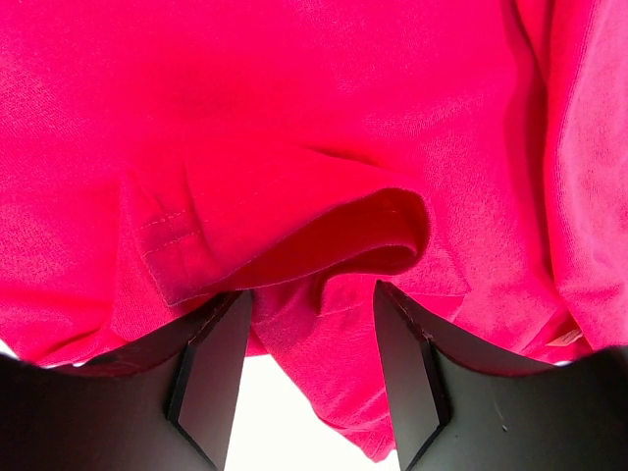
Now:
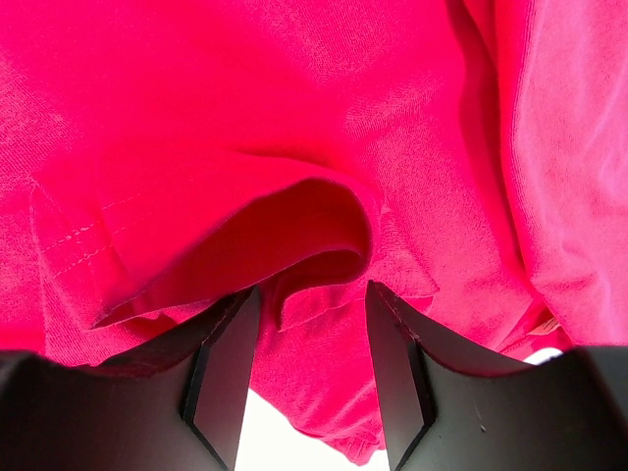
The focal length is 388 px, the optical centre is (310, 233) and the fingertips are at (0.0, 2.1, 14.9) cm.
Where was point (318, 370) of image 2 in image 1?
[349, 361]
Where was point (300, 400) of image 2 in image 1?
[329, 389]
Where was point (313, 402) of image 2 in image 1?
[340, 393]
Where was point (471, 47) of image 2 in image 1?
[523, 58]
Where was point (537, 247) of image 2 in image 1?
[569, 254]
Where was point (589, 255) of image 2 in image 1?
[615, 267]
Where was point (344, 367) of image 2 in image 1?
[373, 360]
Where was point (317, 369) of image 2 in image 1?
[348, 359]
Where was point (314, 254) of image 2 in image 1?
[373, 248]
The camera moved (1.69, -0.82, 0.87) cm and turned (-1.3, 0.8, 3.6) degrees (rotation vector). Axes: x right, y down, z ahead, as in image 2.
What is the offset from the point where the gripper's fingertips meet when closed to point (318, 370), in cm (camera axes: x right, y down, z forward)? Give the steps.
Match in image 1: (349, 361)
Lens distortion: small
With the camera's turn undone = (349, 361) rotated by (1.3, -0.8, -3.6) degrees = (351, 349)
Disparity in x = 351 - 318 = 33 px
Pixels from centre = 351 - 310 = 41 px
Depth = (focal length * move right - pixels from centre * move ahead) / disparity = (388 * 1.69 - 41 * 0.87) / 33 = (655.72 - 35.67) / 33 = 620.05 / 33 = 18.8 cm
Right of the camera = (x - centre x) * depth / focal length = (318 - 310) * 18.8 / 388 = 0.4 cm
Down from the camera = (y - centre y) * depth / focal length = (370 - 233) * 18.8 / 388 = 6.6 cm
Offset = (right, down, depth) - fingertips = (0.4, 6.6, 18.8) - (0.0, 2.1, 14.9) = (0.4, 4.5, 3.9) cm
Between the fingers? no
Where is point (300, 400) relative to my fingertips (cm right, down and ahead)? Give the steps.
Match in image 1: (329, 389)
Lens distortion: small
With the camera's turn undone = (329, 389) rotated by (1.3, -0.8, -3.6) degrees = (333, 377)
Disparity in x = 333 - 300 = 33 px
Pixels from centre = 333 - 310 = 23 px
Depth = (focal length * move right - pixels from centre * move ahead) / disparity = (388 * 1.69 - 23 * 0.87) / 33 = (655.72 - 20.01) / 33 = 635.71 / 33 = 19.3 cm
Right of the camera = (x - centre x) * depth / focal length = (300 - 310) * 19.3 / 388 = -0.5 cm
Down from the camera = (y - centre y) * depth / focal length = (400 - 233) * 19.3 / 388 = 8.3 cm
Offset = (right, down, depth) - fingertips = (-0.5, 8.3, 19.3) - (0.0, 2.1, 14.9) = (-0.5, 6.2, 4.4) cm
Between the fingers? no
